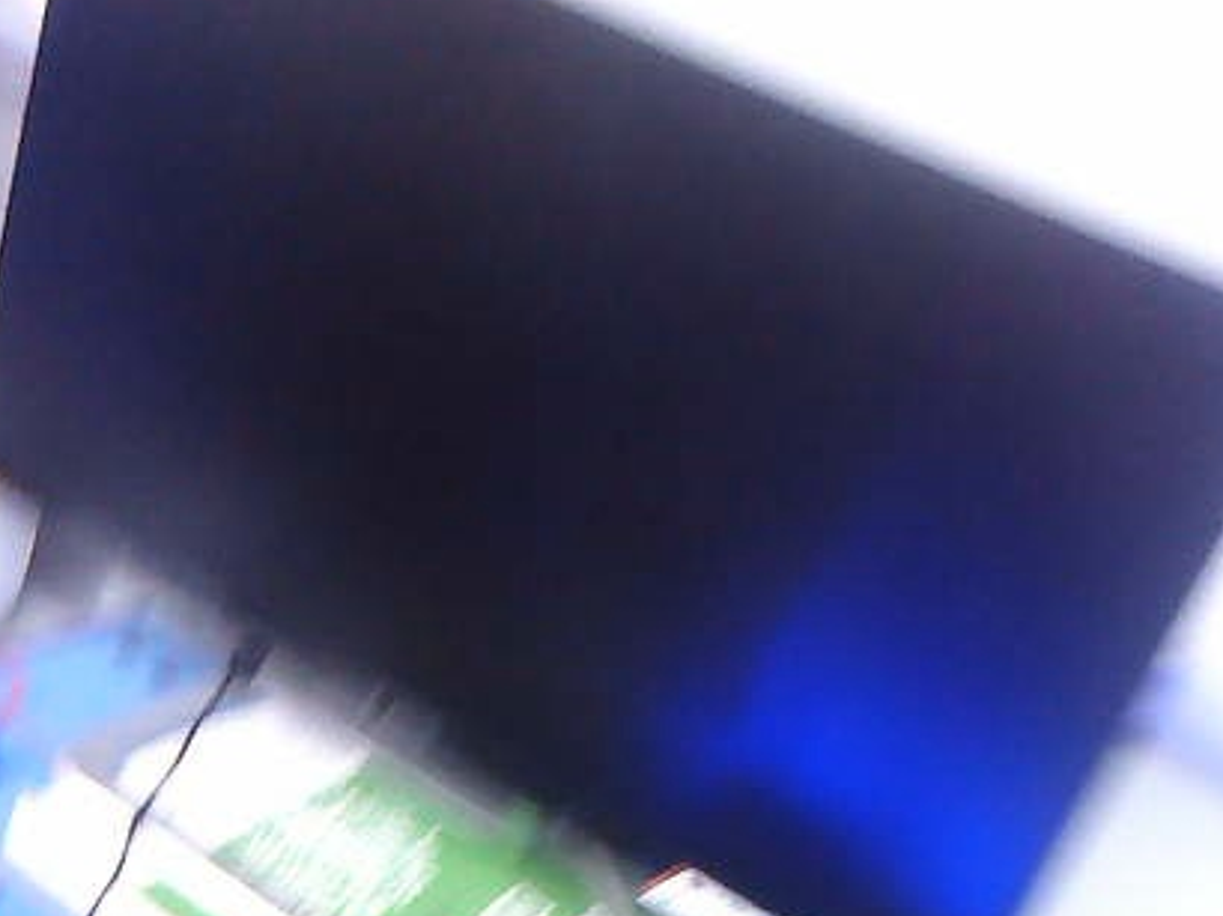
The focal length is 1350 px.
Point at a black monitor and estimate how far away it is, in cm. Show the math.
Pixel: (642, 499)
Edges: (399, 694), (711, 69)
Size in the image = √((711 − 399)² + (694 − 69)²) = 699 px
Physical size ≈ 29.1 cm
Distance from the camera = focal length × physical size ÷ size in the image = 1350 × 29.1 ÷ 699 = 56.2 cm
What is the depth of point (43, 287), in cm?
62.1
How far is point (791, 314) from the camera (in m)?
0.483
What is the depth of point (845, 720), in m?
0.507
